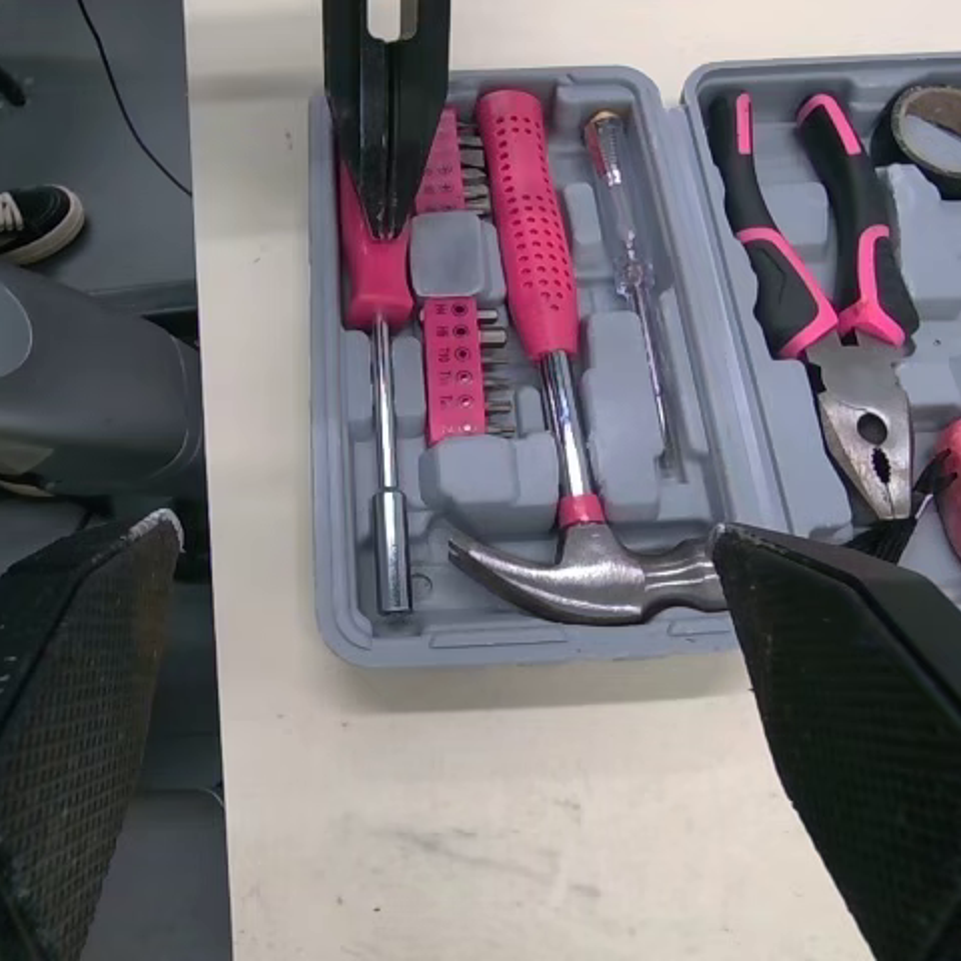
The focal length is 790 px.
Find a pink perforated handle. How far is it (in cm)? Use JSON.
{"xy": [537, 271], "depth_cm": 23.5}
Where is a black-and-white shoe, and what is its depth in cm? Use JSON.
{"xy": [35, 221], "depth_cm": 105.0}
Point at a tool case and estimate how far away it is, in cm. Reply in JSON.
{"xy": [751, 465], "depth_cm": 21.4}
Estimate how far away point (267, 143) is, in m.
0.279
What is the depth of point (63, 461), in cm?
36.2
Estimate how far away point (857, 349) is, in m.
0.228
